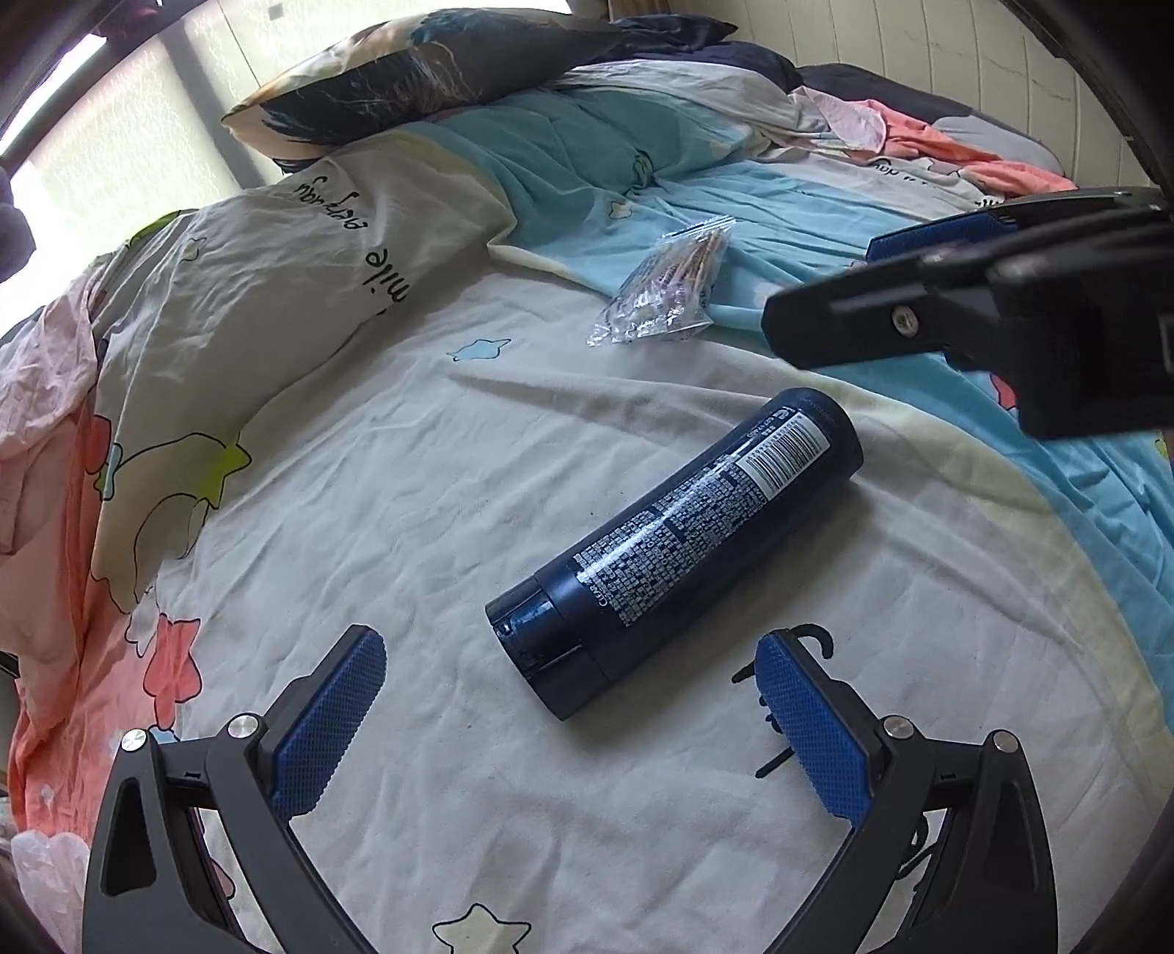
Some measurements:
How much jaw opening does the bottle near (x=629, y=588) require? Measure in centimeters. Approx. 3.7 cm.
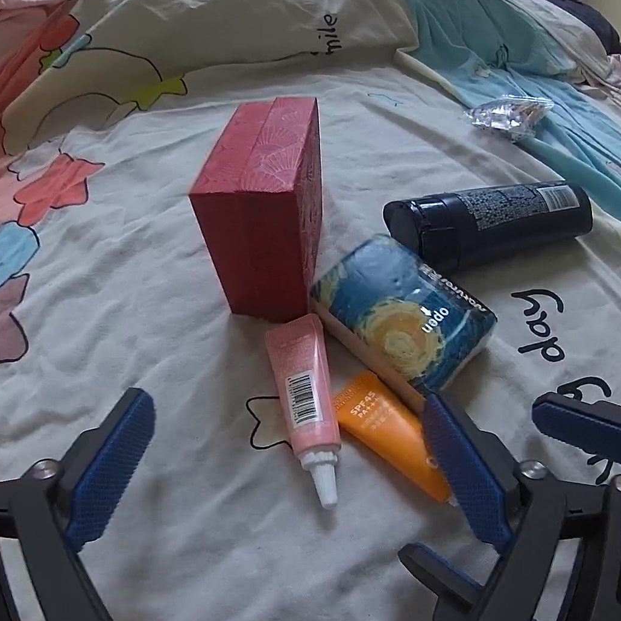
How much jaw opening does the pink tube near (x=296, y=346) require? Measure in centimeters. Approx. 1.7 cm.
